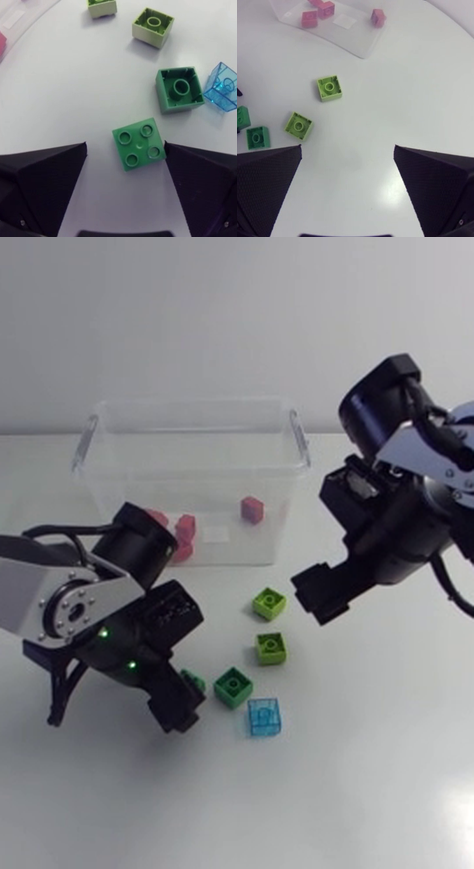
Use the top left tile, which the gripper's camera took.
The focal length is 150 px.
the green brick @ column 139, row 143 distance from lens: 4.0 in.
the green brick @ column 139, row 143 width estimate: 1.2 in.
